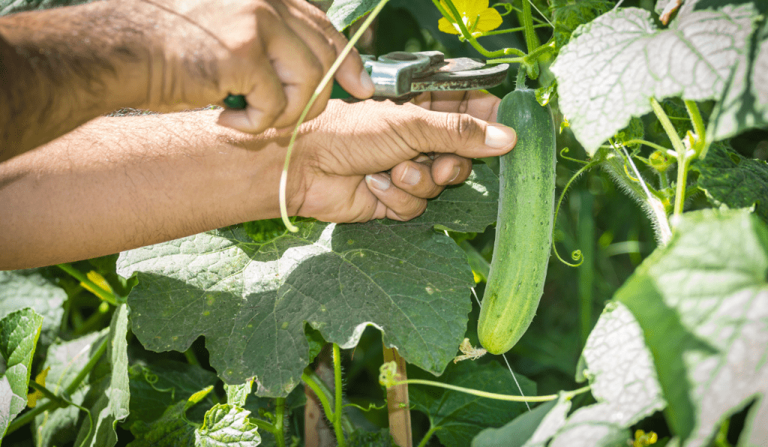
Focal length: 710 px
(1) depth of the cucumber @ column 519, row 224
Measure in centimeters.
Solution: ~41.5 cm
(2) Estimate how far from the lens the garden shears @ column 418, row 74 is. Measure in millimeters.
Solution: ~423 mm
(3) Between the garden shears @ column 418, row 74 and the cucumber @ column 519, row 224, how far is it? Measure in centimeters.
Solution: ~10.7 cm
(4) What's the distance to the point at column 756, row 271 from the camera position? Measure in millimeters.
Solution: ~265 mm
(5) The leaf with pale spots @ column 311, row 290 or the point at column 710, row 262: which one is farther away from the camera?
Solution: the leaf with pale spots @ column 311, row 290
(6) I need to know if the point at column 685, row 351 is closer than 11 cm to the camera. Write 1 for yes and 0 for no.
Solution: 0
